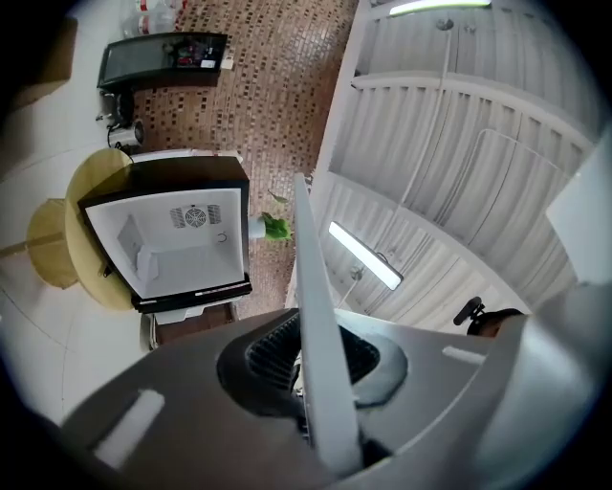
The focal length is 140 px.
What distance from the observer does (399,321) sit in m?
2.874

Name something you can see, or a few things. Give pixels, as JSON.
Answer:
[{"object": "shelf", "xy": [319, 363]}]
